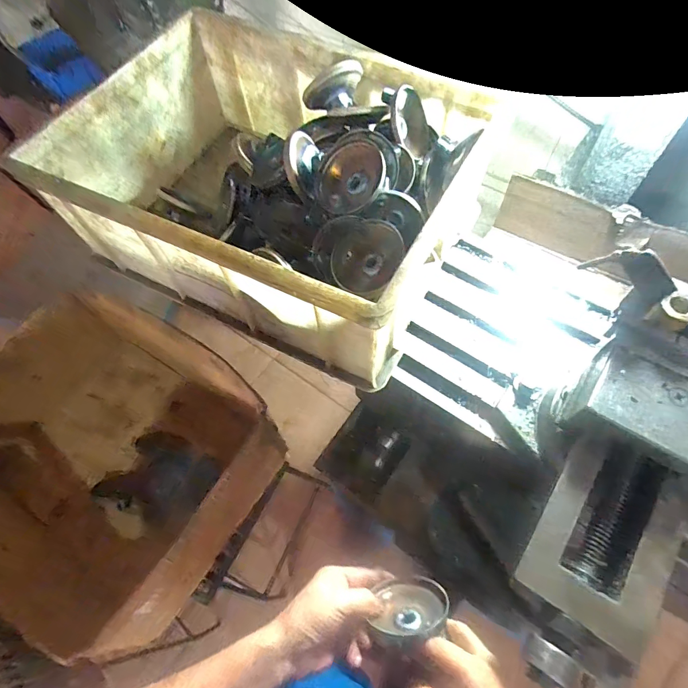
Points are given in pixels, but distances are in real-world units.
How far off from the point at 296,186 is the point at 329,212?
0.167 ft

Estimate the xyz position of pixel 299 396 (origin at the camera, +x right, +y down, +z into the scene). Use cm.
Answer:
(-16.1, 19.2, 148.0)

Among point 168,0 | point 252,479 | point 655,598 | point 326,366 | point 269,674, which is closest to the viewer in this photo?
point 655,598

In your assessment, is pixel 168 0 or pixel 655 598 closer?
pixel 655 598

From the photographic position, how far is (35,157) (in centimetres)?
47.3

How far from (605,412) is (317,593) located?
29.5cm

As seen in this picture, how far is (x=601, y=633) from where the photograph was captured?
282mm

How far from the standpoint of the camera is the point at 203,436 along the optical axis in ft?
2.493

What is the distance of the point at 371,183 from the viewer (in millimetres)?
433

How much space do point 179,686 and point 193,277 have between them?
39.2 cm

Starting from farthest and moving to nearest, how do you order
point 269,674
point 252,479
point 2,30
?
1. point 2,30
2. point 252,479
3. point 269,674

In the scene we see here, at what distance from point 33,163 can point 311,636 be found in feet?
1.880

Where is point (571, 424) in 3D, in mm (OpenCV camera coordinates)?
(200, 71, 356)

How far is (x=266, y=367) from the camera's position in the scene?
1.549 metres

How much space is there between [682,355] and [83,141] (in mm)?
674

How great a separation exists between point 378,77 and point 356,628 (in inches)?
23.34

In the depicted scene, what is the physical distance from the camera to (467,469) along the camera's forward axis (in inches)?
22.92

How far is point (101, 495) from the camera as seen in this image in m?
0.660

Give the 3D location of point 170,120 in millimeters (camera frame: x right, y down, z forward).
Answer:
(-250, -320, 602)

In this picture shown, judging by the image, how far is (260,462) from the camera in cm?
58.4

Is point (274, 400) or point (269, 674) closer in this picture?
point (269, 674)

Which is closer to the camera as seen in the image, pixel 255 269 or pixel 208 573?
pixel 255 269

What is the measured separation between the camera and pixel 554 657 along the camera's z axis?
27.7cm
